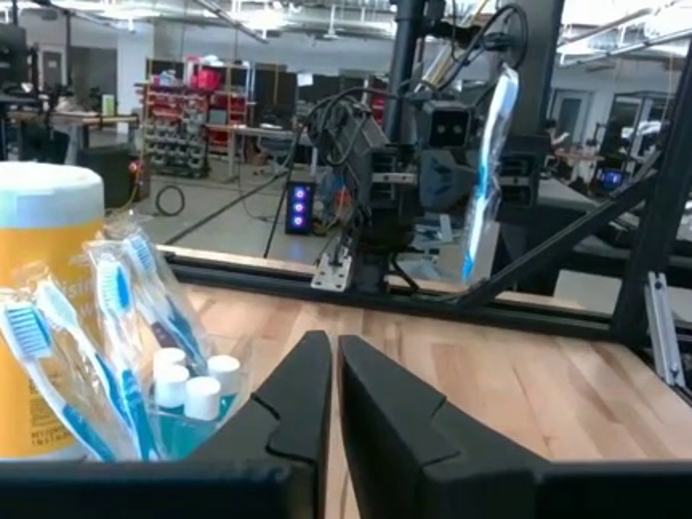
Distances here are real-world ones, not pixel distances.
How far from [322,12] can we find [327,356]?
503.5 cm

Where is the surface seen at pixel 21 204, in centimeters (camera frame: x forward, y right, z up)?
(30.1, -20.1, 3.4)

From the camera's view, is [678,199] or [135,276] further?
[678,199]

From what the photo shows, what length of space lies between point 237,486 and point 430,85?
674 millimetres

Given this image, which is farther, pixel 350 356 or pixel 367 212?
pixel 367 212

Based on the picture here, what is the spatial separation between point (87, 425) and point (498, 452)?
25.4 cm

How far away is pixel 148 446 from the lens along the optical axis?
29.2 centimetres

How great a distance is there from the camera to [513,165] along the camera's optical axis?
575 millimetres

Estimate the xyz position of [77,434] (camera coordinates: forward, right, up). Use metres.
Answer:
(0.252, -0.139, -0.091)

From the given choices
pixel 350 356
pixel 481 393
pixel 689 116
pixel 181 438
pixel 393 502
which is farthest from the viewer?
pixel 689 116

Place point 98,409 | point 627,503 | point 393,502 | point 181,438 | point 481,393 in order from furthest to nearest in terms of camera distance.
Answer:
point 481,393 → point 181,438 → point 98,409 → point 393,502 → point 627,503

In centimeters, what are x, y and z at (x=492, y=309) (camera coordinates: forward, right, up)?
(73.4, 19.7, -6.9)

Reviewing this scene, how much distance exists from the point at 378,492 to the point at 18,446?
1.204 ft

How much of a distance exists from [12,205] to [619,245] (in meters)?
0.952

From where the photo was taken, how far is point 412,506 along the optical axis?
0.210 feet

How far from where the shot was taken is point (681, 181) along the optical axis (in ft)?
2.257

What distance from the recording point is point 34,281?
1.025ft

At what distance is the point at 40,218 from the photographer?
0.309 m

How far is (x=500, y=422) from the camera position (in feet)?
1.659

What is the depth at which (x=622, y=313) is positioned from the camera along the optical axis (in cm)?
71.8

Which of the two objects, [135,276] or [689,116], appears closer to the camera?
[135,276]

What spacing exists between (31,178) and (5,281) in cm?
6.9

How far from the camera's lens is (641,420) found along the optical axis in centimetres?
53.6
